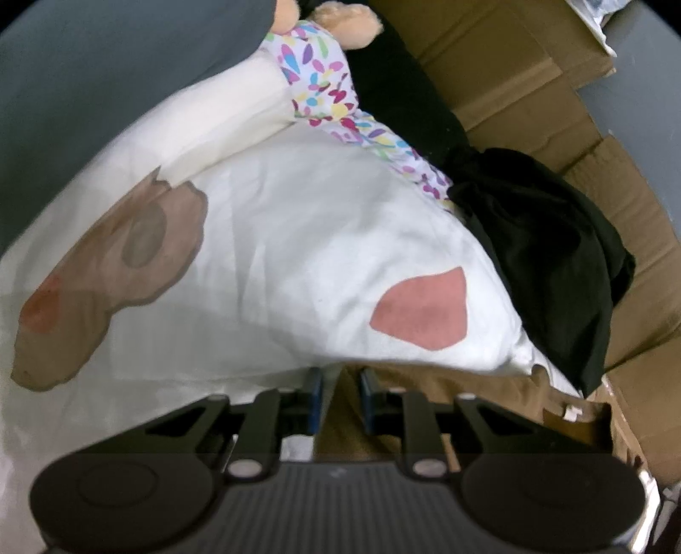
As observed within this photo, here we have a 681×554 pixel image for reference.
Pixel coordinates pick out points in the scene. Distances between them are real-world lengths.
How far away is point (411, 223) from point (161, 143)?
157 mm

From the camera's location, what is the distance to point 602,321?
0.244m

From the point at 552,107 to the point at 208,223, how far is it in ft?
1.223

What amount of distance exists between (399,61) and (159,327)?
35.6 centimetres

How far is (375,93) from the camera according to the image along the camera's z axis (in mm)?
292

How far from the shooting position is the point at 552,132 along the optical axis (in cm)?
26.9

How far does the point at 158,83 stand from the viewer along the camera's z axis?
0.347ft

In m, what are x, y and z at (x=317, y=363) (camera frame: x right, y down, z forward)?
(-0.011, 0.032, 0.152)

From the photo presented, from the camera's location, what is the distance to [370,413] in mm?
94

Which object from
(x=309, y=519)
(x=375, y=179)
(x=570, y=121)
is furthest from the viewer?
(x=570, y=121)

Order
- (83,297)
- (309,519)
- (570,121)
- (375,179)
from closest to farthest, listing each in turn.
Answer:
(309,519)
(83,297)
(375,179)
(570,121)

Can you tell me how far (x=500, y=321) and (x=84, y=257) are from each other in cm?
28.4

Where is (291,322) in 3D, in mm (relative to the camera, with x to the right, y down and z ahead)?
(-23, 12, 150)

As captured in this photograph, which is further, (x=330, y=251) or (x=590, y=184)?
(x=590, y=184)

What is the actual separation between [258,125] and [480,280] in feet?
0.621

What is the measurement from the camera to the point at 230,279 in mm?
144

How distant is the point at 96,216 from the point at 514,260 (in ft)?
1.071

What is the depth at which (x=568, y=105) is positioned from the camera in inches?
9.13

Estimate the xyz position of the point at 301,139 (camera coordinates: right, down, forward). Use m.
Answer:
(-0.024, -0.104, 0.186)

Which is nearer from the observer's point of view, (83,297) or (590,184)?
(83,297)

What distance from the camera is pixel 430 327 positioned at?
0.600ft

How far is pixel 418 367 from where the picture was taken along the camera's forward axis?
167 millimetres

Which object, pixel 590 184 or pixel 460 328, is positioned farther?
pixel 590 184
